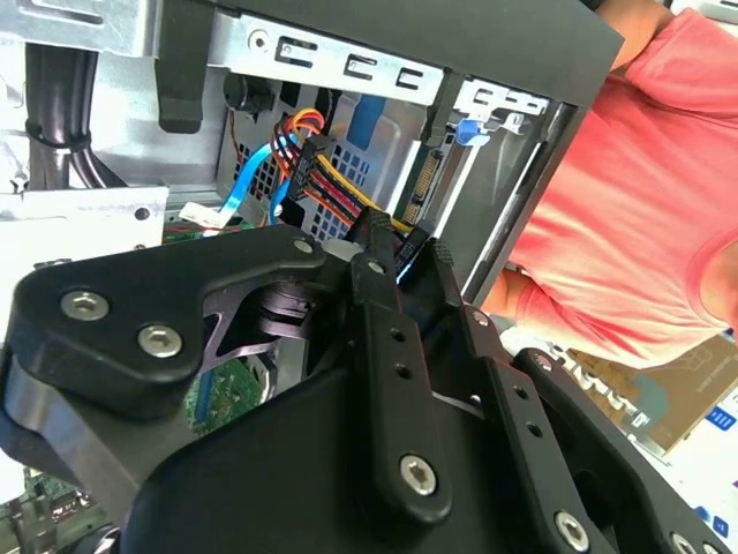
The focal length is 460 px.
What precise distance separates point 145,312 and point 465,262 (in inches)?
9.10

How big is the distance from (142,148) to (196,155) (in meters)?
0.04

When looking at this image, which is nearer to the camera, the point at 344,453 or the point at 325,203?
the point at 344,453

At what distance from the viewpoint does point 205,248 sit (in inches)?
3.65

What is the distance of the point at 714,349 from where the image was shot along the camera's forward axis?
7.285 feet

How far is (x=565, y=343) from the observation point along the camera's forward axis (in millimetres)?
827

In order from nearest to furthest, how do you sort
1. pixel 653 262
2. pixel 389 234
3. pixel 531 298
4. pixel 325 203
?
pixel 389 234 < pixel 325 203 < pixel 653 262 < pixel 531 298

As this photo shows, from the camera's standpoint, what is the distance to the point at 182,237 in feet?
0.83

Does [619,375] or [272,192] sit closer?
[272,192]

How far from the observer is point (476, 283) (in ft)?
0.93

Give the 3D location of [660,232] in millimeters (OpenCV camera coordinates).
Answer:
(415, -60, 642)

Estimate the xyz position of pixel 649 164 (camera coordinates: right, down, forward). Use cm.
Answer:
(39.4, -15.4, 63.1)

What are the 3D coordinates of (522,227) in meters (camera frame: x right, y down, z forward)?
(0.094, -0.028, 0.274)

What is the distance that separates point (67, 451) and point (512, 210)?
0.24 metres

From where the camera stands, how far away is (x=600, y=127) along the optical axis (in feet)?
2.17

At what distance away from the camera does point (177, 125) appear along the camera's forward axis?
96 mm

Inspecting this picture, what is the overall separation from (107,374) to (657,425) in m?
3.09

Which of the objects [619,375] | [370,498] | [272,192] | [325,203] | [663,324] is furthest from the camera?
[619,375]

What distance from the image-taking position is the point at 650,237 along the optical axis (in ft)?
2.13

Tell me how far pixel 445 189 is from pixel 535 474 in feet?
0.56

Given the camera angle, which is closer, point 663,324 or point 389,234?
point 389,234

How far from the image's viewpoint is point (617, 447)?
0.09 metres

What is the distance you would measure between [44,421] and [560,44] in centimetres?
20.8
